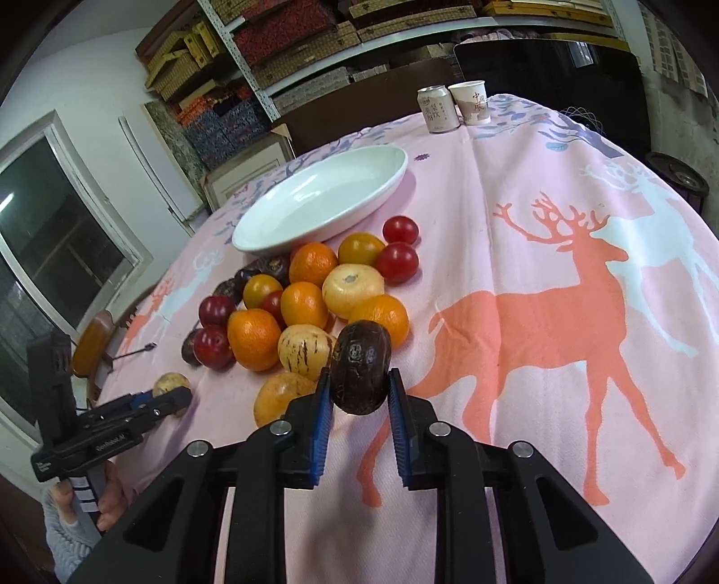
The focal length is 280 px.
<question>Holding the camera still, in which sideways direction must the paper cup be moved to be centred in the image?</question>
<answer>Left</answer>
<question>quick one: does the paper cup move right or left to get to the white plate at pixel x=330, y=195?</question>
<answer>Left</answer>
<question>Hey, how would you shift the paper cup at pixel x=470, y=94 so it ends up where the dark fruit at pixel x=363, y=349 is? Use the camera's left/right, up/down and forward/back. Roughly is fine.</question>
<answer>Left by 19 centimeters; down by 39 centimeters; back by 25 centimeters</answer>
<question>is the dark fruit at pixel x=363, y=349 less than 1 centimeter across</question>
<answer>No</answer>
